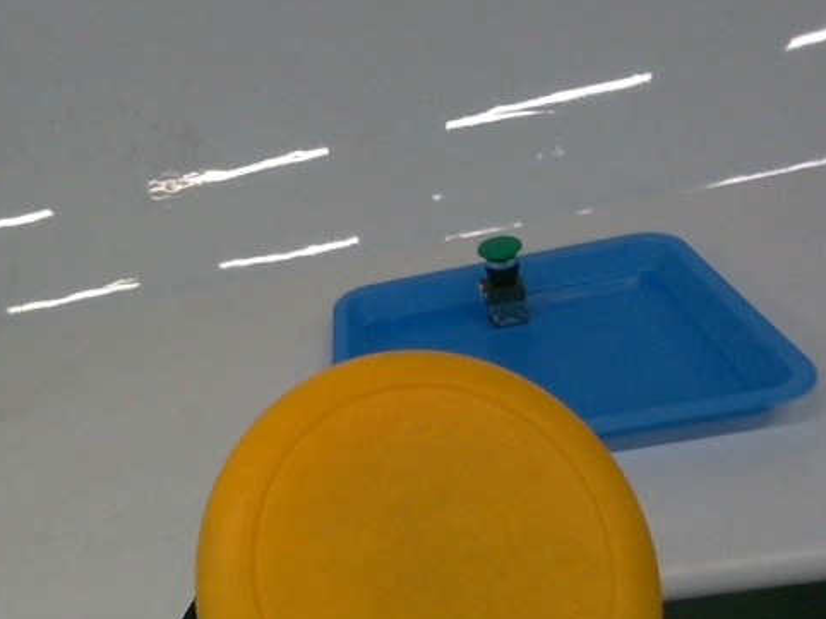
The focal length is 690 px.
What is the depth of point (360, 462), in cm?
6.9
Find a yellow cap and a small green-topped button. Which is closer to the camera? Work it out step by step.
Yellow cap: pixel (429, 556), depth ≈ 6.6 cm
Small green-topped button: pixel (497, 249), depth ≈ 59.7 cm
Comparison: 6.6 < 59.7
Closer to the camera: yellow cap
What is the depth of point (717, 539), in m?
0.41
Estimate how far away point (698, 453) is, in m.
0.46
